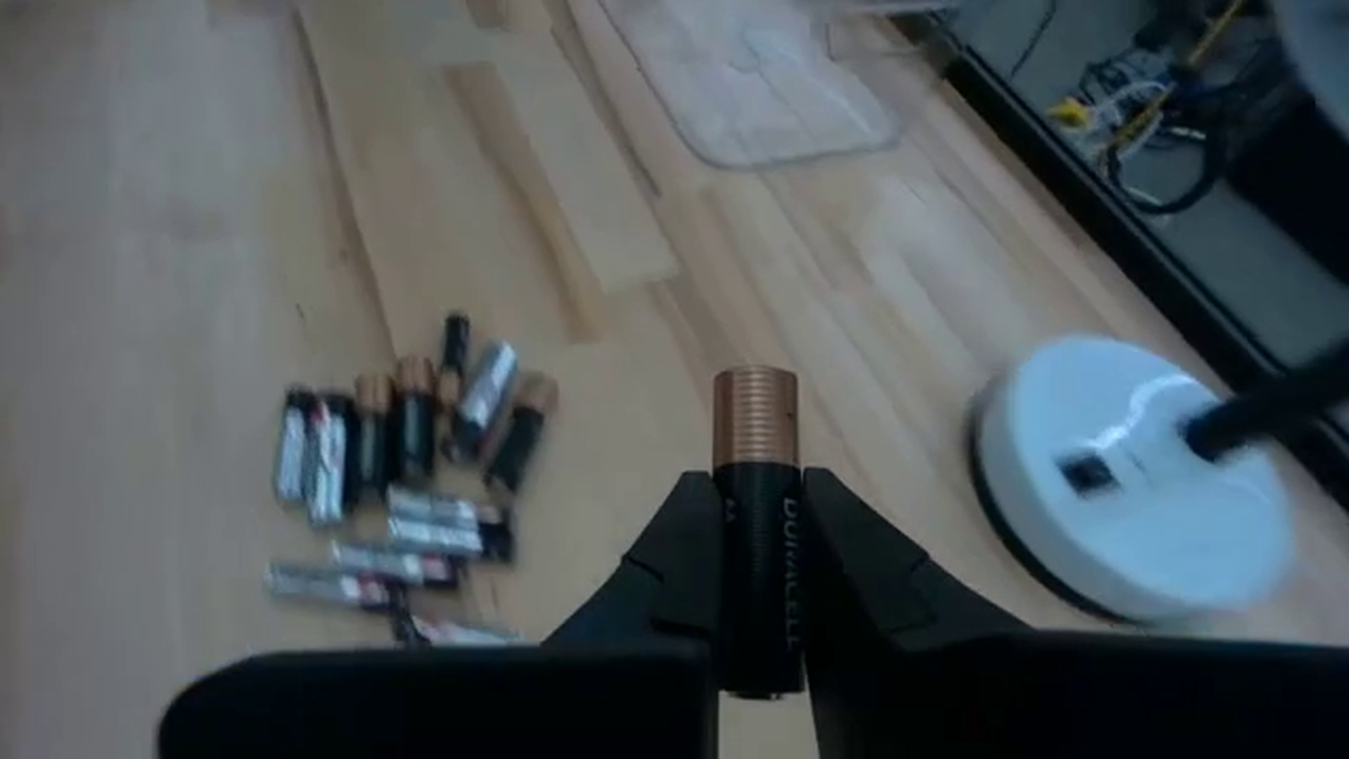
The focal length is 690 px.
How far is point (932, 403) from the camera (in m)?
0.313
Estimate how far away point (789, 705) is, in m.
0.232
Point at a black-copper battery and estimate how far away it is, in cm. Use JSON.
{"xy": [414, 450], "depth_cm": 24.5}
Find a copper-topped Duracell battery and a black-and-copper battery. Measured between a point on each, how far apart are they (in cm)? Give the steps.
Copper-topped Duracell battery: pixel (755, 473), depth ≈ 9.9 cm
Black-and-copper battery: pixel (536, 397), depth ≈ 26.8 cm
Gap across the image ≈ 6.7 cm
Depth gap = 26.8 − 9.9 = 16.9 cm
Straight-line distance = √(gap across the image² + depth gap²) = √(6.7² + 16.9²) = 18.2 cm
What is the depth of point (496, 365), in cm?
27.1
